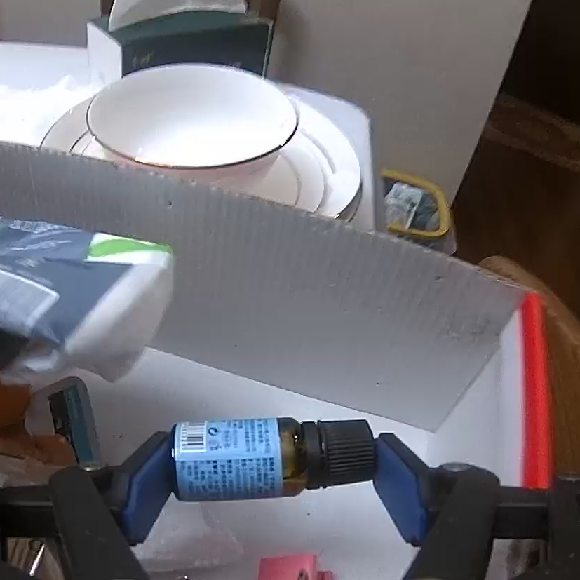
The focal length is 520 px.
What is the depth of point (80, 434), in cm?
20.8
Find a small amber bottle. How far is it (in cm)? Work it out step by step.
Pixel: (232, 457)
Edge pixels: (174, 461), (374, 454)
Apparent size = sqrt((374 - 174)^2 + (461 - 454)^2) = 200 px
Real size ≈ 5.4 cm
Distance from the camera = focal length * real size / apparent size = 520 * 5.4 / 200 = 14.0 cm
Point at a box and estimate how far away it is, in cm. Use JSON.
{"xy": [193, 36], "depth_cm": 38.9}
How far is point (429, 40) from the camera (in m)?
1.00
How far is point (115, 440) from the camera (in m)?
0.23
